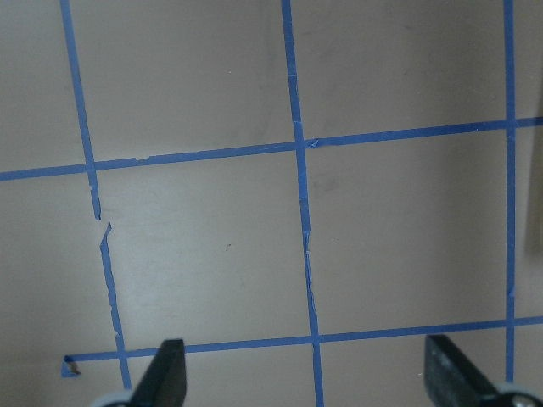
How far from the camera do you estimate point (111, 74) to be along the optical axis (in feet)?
1.440

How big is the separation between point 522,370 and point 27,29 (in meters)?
0.713

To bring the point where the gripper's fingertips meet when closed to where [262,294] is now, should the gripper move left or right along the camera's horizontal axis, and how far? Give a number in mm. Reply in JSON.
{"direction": "left", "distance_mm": 28}

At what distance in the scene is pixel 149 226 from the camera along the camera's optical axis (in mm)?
467

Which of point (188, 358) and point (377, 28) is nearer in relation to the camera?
point (377, 28)

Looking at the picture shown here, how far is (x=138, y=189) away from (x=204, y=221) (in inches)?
3.38

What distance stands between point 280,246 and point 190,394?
23.0cm

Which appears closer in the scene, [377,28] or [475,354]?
[377,28]

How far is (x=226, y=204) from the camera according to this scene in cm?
46.1

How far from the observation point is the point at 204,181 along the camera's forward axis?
0.457m

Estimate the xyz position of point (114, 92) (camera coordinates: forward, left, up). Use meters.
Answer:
(0.442, 0.182, 0.122)

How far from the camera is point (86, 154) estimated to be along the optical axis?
454 mm

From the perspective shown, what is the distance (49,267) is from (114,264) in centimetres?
8.0

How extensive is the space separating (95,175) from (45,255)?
0.120m

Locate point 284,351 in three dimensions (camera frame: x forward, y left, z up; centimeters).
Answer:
(49.1, -1.0, -18.9)

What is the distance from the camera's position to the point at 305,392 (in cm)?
50.0

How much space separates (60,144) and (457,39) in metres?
0.461

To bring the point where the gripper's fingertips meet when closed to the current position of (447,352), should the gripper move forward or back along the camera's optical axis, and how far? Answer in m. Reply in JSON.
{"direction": "back", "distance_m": 0.030}

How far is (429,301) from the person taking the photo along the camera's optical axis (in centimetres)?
47.6

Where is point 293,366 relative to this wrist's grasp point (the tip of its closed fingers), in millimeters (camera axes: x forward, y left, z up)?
(335, -10, -149)

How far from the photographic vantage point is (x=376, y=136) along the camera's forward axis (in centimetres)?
44.4

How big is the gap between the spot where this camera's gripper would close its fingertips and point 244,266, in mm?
318

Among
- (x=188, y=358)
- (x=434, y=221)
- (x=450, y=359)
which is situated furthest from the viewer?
(x=188, y=358)

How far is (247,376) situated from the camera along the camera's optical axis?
49.8cm

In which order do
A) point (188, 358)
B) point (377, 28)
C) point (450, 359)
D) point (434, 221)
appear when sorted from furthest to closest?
point (188, 358) > point (434, 221) > point (377, 28) > point (450, 359)

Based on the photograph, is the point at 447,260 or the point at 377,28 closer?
the point at 377,28

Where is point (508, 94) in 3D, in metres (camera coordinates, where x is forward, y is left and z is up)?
(0.433, -0.257, 0.118)
